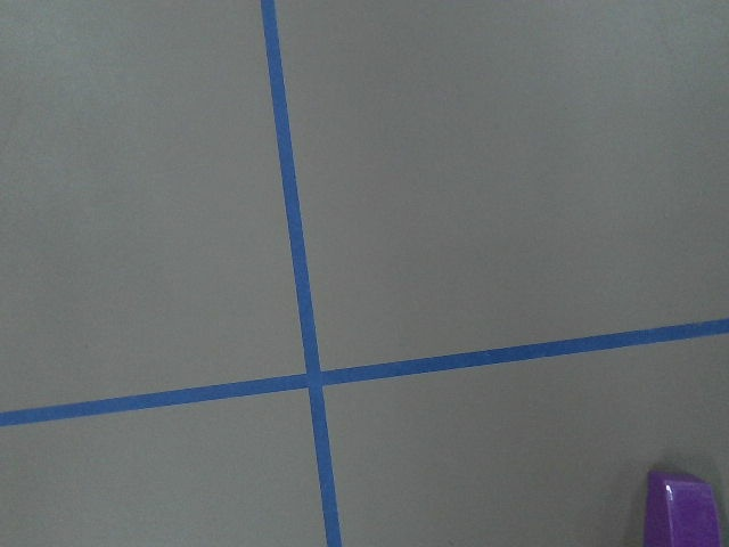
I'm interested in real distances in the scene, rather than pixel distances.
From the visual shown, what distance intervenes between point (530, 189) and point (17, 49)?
0.391 m

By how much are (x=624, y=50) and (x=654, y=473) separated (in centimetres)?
29.7

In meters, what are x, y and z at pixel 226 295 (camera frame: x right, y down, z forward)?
(-0.099, 0.014, 0.378)

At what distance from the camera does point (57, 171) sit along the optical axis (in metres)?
0.386

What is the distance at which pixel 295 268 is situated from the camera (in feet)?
1.238

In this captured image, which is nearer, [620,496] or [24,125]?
[620,496]

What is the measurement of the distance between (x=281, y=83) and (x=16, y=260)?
0.759ft

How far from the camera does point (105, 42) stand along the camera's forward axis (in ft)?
1.279

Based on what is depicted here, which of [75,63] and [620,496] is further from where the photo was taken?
[75,63]

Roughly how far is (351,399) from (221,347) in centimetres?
9.9

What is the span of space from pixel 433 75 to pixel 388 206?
0.330 feet

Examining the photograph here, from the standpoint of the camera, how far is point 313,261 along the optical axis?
0.378 metres

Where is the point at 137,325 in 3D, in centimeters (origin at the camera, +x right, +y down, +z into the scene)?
(-16.3, 3.5, 37.8)

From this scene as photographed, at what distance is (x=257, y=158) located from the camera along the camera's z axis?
1.254 ft

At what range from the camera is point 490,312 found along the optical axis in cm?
37.3

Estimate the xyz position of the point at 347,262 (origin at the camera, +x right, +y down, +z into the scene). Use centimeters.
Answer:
(-1.2, -1.0, 37.7)

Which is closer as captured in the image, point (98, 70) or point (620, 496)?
point (620, 496)

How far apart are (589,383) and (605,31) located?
252 millimetres

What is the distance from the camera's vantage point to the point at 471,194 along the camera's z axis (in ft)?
1.238

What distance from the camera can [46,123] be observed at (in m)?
0.388

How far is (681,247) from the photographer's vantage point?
0.372 meters
